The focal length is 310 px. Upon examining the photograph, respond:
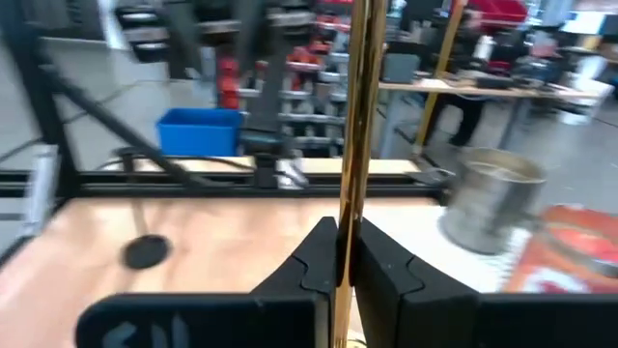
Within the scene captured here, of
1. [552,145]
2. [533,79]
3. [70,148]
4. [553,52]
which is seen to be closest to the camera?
[70,148]

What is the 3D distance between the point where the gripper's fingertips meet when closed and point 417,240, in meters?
0.250

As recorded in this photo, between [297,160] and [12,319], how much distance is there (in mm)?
537

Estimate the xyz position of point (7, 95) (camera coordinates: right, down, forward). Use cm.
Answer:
(-315.8, -83.7, 321.9)

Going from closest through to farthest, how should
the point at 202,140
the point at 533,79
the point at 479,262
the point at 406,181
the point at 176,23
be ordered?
the point at 176,23, the point at 479,262, the point at 406,181, the point at 202,140, the point at 533,79

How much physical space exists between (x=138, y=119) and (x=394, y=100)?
235.5cm

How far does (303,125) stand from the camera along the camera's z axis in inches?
88.59

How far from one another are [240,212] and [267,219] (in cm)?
5.6

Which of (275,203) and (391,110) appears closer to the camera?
(275,203)

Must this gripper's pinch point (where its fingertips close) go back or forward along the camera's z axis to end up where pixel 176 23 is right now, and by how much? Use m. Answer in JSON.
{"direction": "forward", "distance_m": 0.149}

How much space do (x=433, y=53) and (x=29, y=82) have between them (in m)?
2.331

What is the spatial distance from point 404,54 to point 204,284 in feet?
6.548

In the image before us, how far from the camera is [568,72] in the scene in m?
2.604

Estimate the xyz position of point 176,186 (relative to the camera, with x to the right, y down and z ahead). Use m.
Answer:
(-0.263, 0.020, 0.607)

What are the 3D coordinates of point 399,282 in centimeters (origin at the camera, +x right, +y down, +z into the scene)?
(1.8, 2.1, 6.2)

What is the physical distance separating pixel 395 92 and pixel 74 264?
2.442 meters

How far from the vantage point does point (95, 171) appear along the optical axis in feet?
2.063

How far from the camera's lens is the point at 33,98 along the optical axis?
0.488m

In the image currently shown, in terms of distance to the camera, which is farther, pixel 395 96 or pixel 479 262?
pixel 395 96

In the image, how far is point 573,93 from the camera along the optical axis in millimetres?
2418

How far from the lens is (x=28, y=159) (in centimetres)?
228.2

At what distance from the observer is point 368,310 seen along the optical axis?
0.256 feet

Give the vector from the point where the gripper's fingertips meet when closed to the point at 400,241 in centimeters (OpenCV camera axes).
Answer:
(8.4, 5.0, 21.8)

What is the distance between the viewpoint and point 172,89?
3892 millimetres

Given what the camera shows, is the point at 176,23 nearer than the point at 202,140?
Yes

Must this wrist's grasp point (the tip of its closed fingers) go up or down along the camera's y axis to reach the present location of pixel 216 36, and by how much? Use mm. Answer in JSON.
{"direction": "up", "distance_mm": 151}

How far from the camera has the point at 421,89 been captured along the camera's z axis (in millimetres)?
2074
